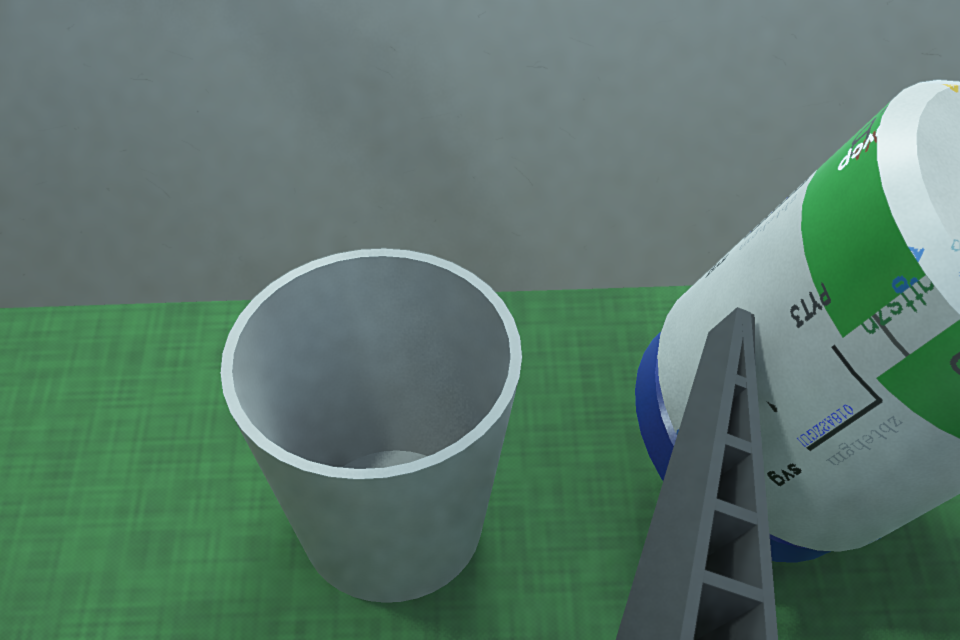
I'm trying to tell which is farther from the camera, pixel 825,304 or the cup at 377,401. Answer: the cup at 377,401
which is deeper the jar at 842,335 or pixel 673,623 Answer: the jar at 842,335
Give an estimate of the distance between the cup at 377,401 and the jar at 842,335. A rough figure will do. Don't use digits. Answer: six inches
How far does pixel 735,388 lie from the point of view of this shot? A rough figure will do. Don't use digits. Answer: twelve inches
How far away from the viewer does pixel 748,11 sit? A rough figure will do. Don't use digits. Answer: twenty-seven inches
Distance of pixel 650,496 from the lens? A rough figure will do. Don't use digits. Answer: sixteen inches
